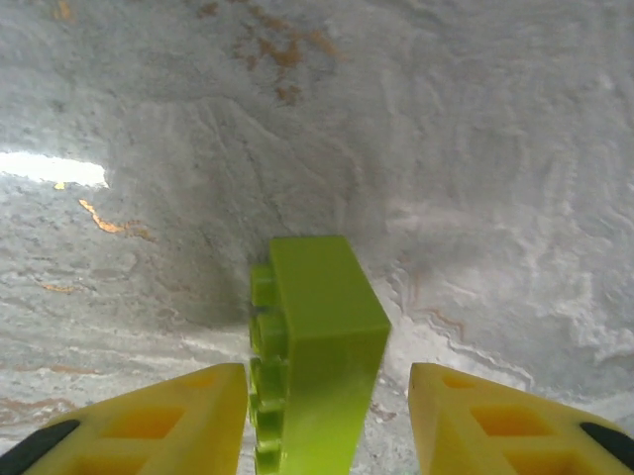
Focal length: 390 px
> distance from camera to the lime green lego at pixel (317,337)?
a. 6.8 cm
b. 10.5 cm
a. 6.8 cm
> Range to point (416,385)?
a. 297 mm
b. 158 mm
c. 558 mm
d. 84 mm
d. 84 mm
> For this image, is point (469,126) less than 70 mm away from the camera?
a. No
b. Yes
a. No
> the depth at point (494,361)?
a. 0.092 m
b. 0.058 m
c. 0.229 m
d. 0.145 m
d. 0.145 m
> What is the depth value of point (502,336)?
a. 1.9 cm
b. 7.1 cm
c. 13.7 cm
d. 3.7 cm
c. 13.7 cm
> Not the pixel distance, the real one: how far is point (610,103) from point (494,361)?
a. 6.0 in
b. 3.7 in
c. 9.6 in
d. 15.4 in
b. 3.7 in
